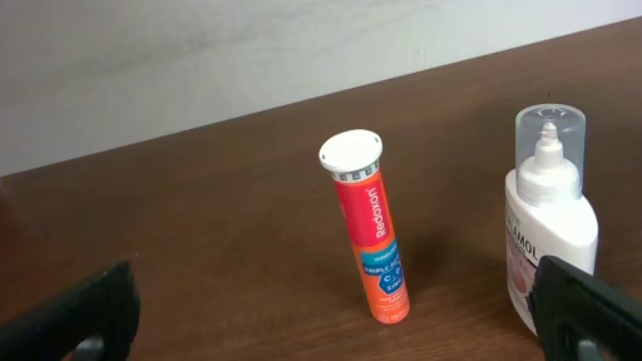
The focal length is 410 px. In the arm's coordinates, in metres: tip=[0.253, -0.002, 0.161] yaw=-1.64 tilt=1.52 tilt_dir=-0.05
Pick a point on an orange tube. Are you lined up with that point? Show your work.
Orange tube: pixel (369, 230)
Where the gripper would land if it went straight down: below the picture
Gap right in the picture ≈ -0.002 m
Gap up in the picture ≈ 0.111 m
Picture right, in the arm's axes = (cos(yaw), sin(yaw)) = (cos(-1.64), sin(-1.64)) = (-0.069, -0.998)
Picture up, in the arm's axes = (-sin(yaw), cos(yaw)) = (0.998, -0.069)
Move = gap right × picture right + gap up × picture up = -0.002 × (-0.069, -0.998) + 0.111 × (0.998, -0.069) = (0.111, -0.006) m
Target = tip + move = (0.253, -0.002) + (0.111, -0.006) = (0.364, -0.008) m
Length of the move = √(0.111² + (-0.006)²) = 0.111 m
Lined up (within 0.02 m)? 0.111 ≥ 0.02, so no
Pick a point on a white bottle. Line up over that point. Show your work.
White bottle: pixel (548, 230)
Where the gripper would land if it went straight down: below the picture
Gap right in the picture ≈ 0.087 m
Gap up in the picture ≈ 0.085 m
Picture right, in the arm's axes = (cos(yaw), sin(yaw)) = (cos(-1.64), sin(-1.64)) = (-0.069, -0.998)
Picture up, in the arm's axes = (-sin(yaw), cos(yaw)) = (0.998, -0.069)
Move = gap right × picture right + gap up × picture up = 0.087 × (-0.069, -0.998) + 0.085 × (0.998, -0.069) = (0.079, -0.093) m
Target = tip + move = (0.253, -0.002) + (0.079, -0.093) = (0.332, -0.095) m
Length of the move = √(0.079² + (-0.093)²) = 0.122 m
Lined up to begin with (within 0.02 m)? 0.122 ≥ 0.02, so no
